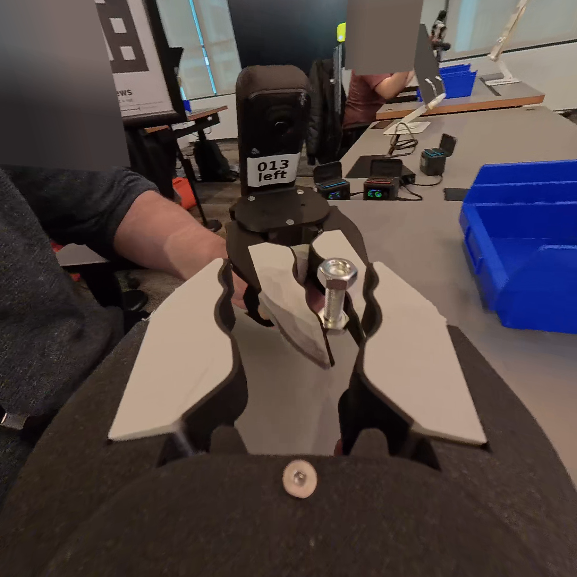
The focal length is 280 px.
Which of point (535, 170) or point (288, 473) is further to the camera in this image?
point (535, 170)

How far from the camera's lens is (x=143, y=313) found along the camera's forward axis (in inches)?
18.38

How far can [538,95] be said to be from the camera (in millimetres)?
1242

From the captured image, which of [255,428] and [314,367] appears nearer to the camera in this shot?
[255,428]

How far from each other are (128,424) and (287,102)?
6.88 inches

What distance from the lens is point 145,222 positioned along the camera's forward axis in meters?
0.357

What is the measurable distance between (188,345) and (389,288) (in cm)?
7.2

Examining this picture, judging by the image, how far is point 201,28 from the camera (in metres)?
4.478

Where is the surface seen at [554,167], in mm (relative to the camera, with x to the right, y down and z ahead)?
(331, -149, 333)

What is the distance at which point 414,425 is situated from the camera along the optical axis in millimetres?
61

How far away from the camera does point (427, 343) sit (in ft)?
0.264

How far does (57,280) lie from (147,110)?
48.0cm

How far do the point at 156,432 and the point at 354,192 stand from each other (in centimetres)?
78.0

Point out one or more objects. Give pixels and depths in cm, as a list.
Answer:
- blue bin [549,252]: 20.4 cm

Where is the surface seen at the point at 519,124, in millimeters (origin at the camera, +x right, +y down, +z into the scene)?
(899, -636, 1045)

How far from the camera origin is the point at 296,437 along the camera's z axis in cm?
22.6

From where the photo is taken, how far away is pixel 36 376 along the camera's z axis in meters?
0.240

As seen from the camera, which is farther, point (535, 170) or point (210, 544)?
point (535, 170)
